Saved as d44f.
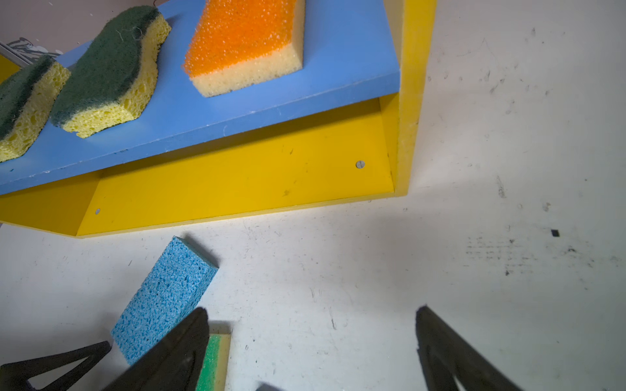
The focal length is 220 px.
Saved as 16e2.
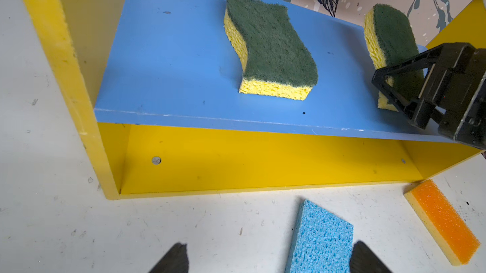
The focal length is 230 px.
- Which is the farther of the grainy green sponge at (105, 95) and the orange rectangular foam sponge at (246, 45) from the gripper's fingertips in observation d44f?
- the grainy green sponge
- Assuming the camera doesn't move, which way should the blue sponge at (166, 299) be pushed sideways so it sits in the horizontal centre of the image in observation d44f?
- right
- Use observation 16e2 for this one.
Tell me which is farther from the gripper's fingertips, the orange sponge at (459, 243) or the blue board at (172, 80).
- the orange sponge
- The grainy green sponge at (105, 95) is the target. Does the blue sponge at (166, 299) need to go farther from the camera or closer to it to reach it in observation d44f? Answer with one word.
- closer
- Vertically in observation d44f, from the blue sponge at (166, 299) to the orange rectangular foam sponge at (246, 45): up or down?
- up
